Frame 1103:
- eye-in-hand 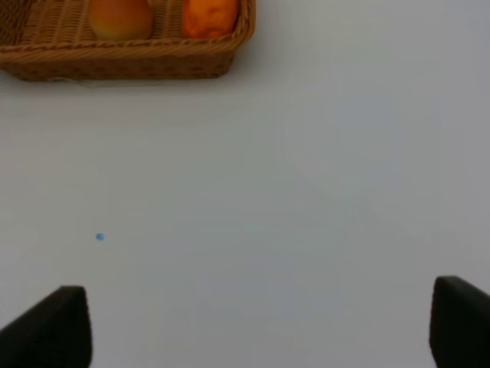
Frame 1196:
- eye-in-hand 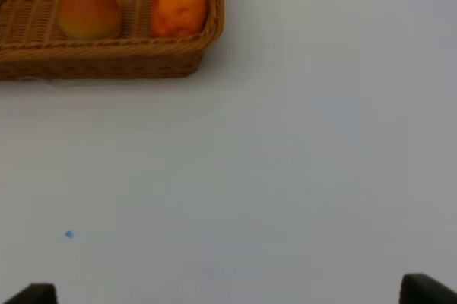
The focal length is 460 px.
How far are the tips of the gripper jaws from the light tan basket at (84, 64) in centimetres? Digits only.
39.1
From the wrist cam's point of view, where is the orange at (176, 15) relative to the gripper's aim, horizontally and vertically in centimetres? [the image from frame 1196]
3.8 to the left; 5.6 up
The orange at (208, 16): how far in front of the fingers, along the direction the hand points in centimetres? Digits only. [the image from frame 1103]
37.3
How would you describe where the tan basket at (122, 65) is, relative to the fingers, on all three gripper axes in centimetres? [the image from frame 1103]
12.3 to the left; 1.0 up; 37.0 forward
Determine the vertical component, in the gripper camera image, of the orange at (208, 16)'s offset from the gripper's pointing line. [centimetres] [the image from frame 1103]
5.5 up
